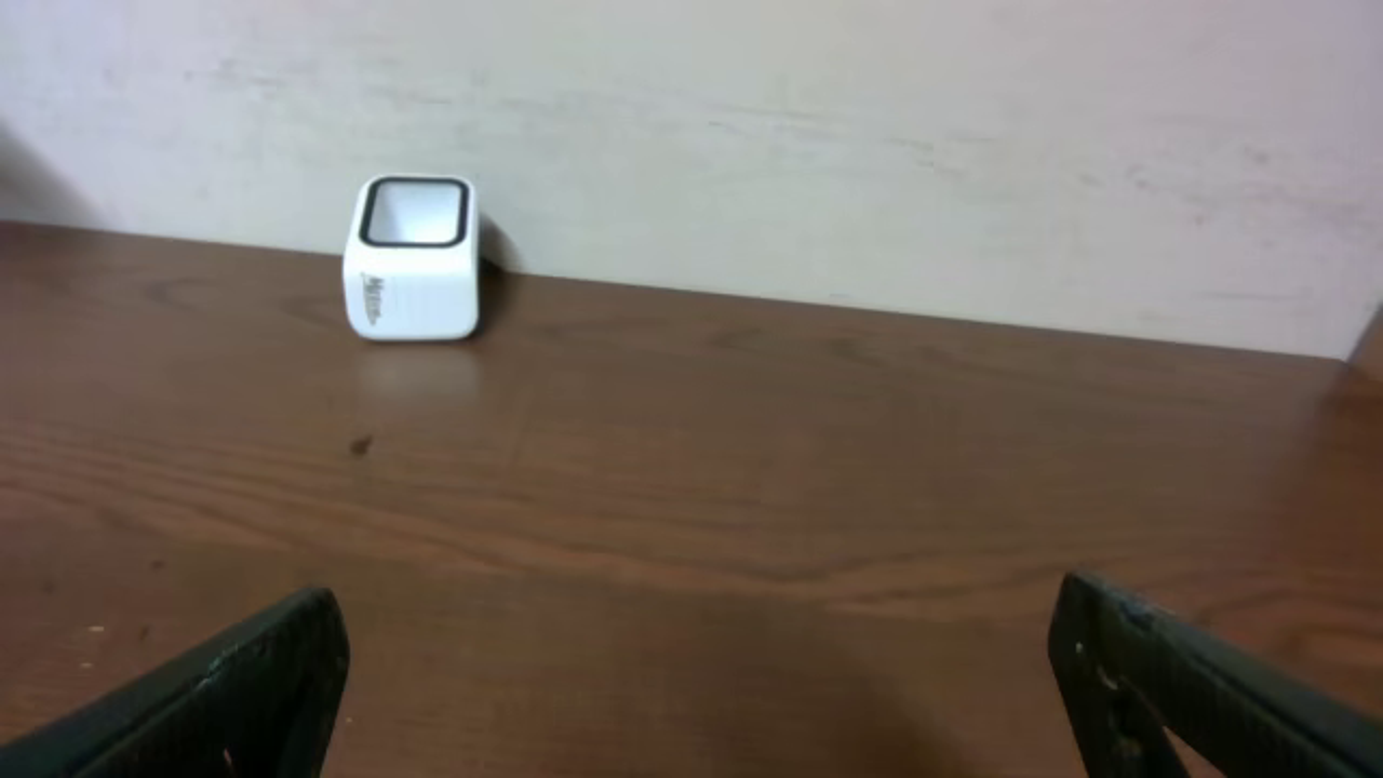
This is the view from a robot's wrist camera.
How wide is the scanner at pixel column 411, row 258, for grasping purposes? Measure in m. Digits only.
0.086
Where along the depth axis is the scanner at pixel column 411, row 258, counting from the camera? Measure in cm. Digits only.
46.1
